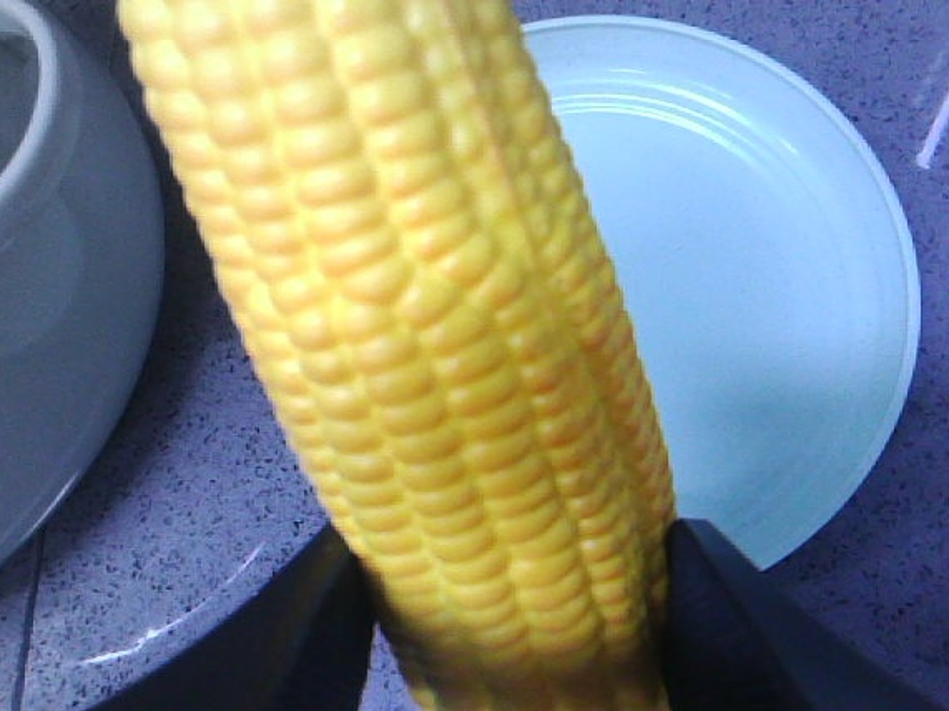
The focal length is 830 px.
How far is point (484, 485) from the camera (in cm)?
9.6
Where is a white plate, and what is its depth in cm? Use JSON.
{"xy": [748, 211], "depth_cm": 27.8}
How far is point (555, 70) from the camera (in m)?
0.294
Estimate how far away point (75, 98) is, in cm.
18.7
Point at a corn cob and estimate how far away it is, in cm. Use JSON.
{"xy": [371, 161], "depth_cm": 8.3}
